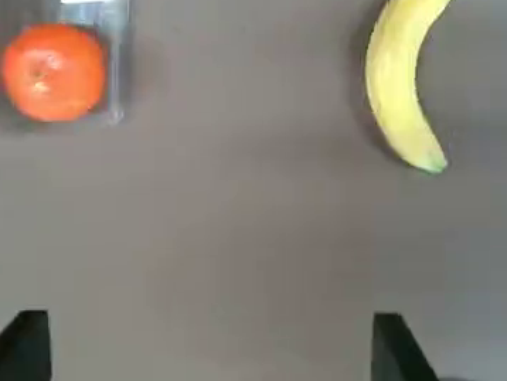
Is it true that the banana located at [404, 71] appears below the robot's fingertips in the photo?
no

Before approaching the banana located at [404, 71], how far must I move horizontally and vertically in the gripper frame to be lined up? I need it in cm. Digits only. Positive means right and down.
(13.5, -7.1)

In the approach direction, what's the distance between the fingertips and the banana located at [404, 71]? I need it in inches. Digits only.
12.1

